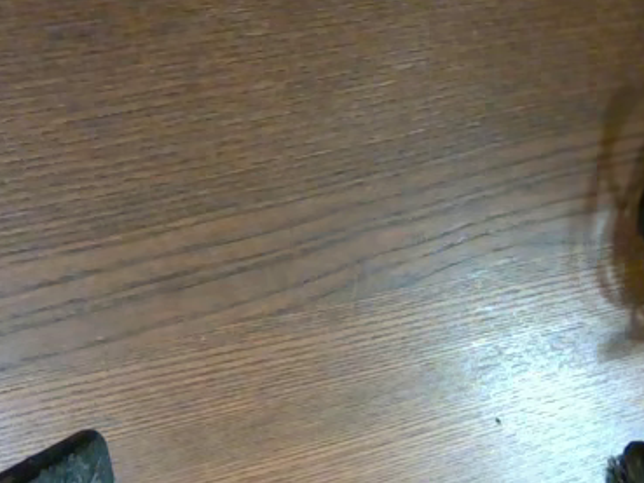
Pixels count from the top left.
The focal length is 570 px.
1. What's the depth of point column 466, row 281 in this frame? Roughly is fine. Tell me briefly.
19 centimetres or so.
2. What's the depth of point column 486, row 40 in this frame? Roughly is fine. Tell me briefly.
16 centimetres or so.
3. What's the depth of point column 424, row 65 in this frame? Roughly is fine. Tell me briefly.
16 centimetres or so.
4. What's the depth of point column 110, row 325 in this frame? Roughly is fine. Tell me briefly.
16 centimetres or so.
5. What's the depth of point column 86, row 318 in this frame? Roughly is fine. Tell me briefly.
16 centimetres or so.
